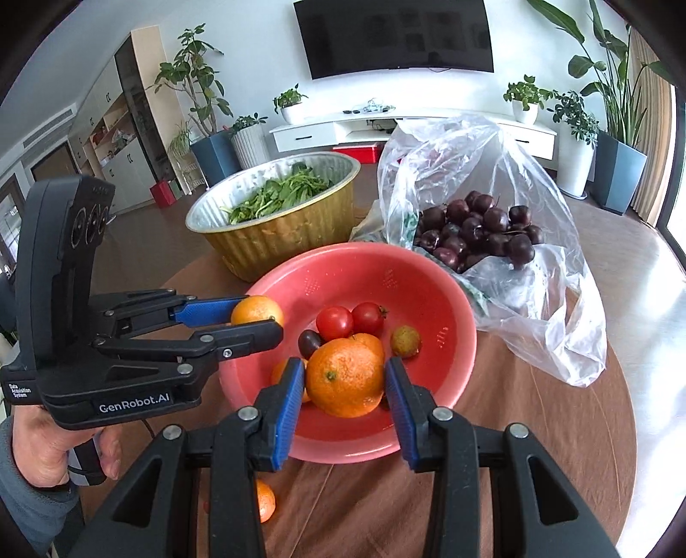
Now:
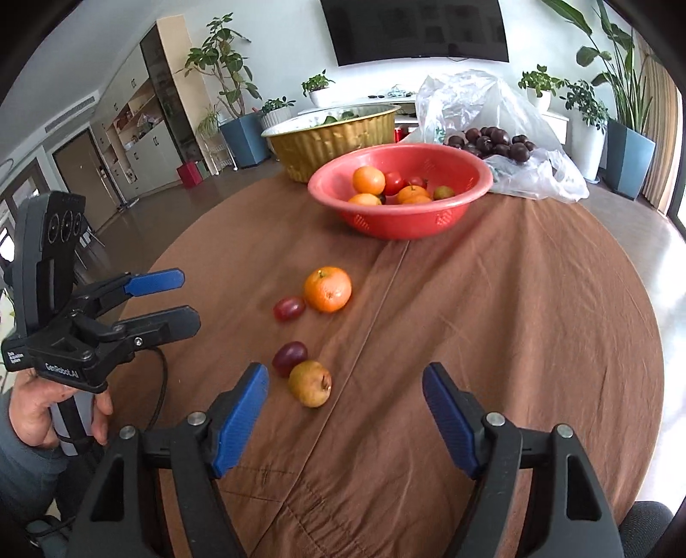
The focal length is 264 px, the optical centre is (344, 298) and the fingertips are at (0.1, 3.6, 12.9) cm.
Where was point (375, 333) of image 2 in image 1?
[302, 548]
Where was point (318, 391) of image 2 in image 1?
out of view
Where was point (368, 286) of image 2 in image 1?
[295, 495]
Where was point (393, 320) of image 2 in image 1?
[320, 538]
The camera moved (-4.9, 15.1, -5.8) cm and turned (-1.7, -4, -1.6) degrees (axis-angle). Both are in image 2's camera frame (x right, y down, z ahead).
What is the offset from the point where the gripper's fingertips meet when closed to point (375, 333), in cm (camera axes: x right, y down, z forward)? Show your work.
In image 1: (302, 548)
Lens distortion: too large to triangulate
Depth ≈ 19.0 cm
Right of the camera = (x - centre x) × depth / focal length = (375 - 344) × 19.0 / 264 = 2.2 cm
Down from the camera = (y - centre y) × depth / focal length = (333 - 298) × 19.0 / 264 = 2.5 cm
From the fingertips = (right, down, depth) - fingertips = (2.2, 2.5, 19.0) - (0.1, 3.6, 12.9) = (2.1, -1.1, 6.1) cm
Would closing now pinch that exact spot? no
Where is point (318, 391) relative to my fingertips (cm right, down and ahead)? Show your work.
In image 1: out of view, so can't triangulate
Depth ≈ 14.8 cm
Right of the camera ≈ -1.5 cm
Down from the camera ≈ 5.5 cm
From the fingertips = (right, down, depth) - fingertips = (-1.5, 5.5, 14.8) - (0.1, 3.6, 12.9) = (-1.6, 1.9, 1.9) cm
Would closing now pinch that exact spot? no
